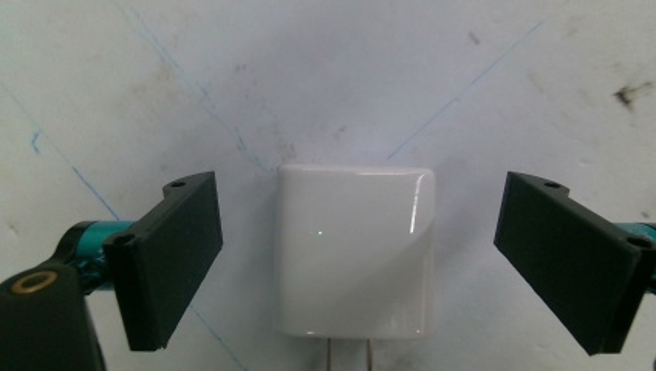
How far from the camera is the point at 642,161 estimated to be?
0.12m

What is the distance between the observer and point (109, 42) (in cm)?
12.6

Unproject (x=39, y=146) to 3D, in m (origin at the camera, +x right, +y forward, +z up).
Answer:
(-0.108, 0.125, 0.015)

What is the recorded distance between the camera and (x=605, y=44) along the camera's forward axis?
0.12m

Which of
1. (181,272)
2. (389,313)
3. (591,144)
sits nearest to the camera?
(181,272)

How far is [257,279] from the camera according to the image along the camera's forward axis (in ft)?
0.40

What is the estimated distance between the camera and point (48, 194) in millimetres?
124

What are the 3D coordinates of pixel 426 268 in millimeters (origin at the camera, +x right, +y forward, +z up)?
(30, 101, -25)

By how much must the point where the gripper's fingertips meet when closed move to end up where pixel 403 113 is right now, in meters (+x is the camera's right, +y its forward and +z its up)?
(0.017, 0.009, 0.033)

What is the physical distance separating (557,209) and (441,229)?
1.90 inches

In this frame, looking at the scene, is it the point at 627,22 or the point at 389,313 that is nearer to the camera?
the point at 389,313

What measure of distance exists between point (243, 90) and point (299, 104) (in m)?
0.02

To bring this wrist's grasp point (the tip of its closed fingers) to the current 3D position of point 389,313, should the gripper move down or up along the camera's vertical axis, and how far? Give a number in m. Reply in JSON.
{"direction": "down", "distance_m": 0.032}

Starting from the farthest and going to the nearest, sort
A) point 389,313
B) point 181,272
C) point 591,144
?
point 591,144 > point 389,313 > point 181,272

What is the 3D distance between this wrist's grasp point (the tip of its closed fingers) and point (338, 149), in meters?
0.02

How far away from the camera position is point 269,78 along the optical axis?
124 millimetres

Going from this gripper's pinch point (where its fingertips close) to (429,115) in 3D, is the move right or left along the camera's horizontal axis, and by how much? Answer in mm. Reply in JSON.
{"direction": "right", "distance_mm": 27}

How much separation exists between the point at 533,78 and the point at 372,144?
0.209ft

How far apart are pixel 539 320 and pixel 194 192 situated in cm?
12.3

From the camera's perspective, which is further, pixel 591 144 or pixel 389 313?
pixel 591 144

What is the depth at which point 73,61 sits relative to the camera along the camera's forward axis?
126mm

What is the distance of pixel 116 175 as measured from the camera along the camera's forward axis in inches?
4.87

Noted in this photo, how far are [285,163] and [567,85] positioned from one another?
0.11 m

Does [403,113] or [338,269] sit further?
[403,113]

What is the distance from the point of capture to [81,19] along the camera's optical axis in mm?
126

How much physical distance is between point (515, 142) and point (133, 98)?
142 mm

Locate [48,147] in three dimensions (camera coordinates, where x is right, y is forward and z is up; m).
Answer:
(-0.104, 0.125, 0.014)
